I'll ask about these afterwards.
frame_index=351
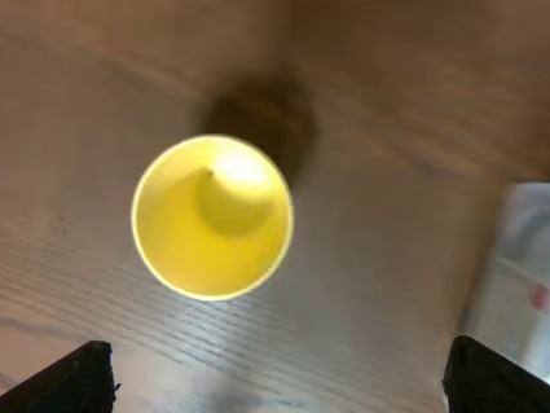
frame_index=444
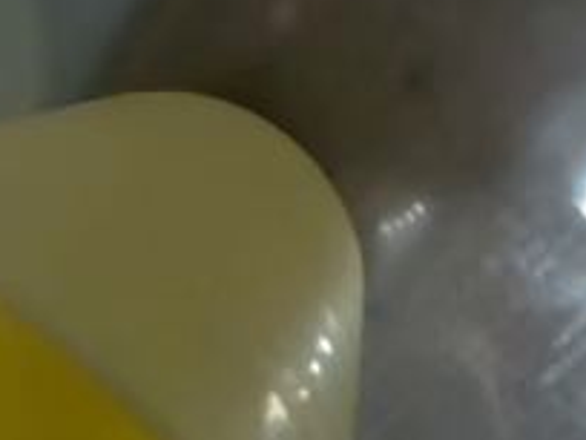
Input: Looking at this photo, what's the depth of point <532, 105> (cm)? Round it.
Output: 13 cm
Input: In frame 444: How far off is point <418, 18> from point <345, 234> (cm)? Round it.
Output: 3 cm
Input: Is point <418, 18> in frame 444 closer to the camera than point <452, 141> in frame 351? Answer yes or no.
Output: Yes
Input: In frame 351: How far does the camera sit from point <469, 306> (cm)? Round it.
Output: 29 cm
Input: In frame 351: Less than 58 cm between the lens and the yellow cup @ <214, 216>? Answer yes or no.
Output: Yes
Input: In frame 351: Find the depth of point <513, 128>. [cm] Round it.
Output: 27 cm
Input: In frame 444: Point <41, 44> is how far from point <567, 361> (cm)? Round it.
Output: 10 cm
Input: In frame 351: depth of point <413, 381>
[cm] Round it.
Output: 30 cm
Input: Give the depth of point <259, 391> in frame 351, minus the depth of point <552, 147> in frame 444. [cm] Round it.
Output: 16 cm
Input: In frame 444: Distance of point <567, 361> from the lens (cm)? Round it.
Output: 15 cm
